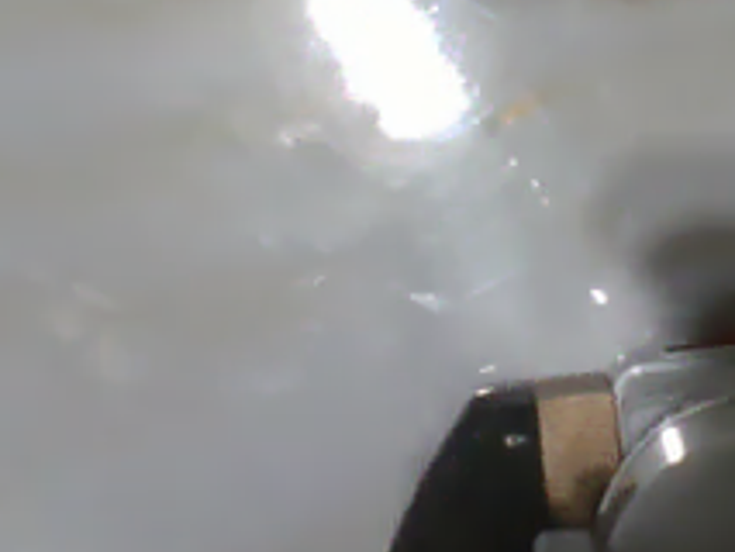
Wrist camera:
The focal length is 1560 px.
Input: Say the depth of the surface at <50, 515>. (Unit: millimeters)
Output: Around 326 mm.
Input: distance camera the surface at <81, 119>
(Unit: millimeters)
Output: It's 319 mm away.
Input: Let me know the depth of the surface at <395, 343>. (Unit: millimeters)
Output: 316 mm.
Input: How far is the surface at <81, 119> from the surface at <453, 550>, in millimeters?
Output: Around 114 mm.
